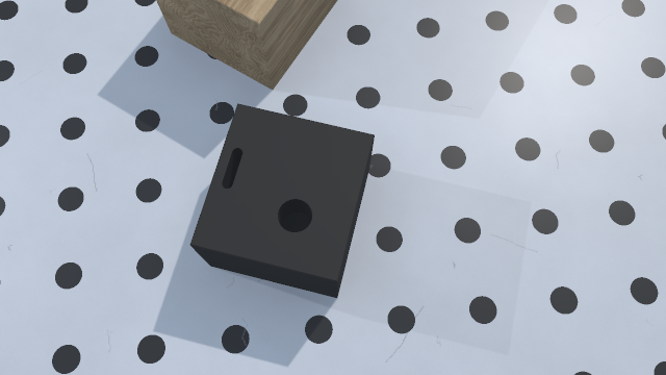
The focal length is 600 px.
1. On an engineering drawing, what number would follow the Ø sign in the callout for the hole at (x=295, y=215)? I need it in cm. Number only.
1.6
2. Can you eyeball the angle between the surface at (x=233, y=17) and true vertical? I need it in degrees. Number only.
0
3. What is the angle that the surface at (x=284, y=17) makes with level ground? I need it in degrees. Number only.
90
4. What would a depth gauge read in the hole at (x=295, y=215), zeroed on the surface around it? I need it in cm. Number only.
2.2
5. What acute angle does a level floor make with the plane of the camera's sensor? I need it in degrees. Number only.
19
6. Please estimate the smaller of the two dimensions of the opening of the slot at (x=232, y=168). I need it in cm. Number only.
0.5
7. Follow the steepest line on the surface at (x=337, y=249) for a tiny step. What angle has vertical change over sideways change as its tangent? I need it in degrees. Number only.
0
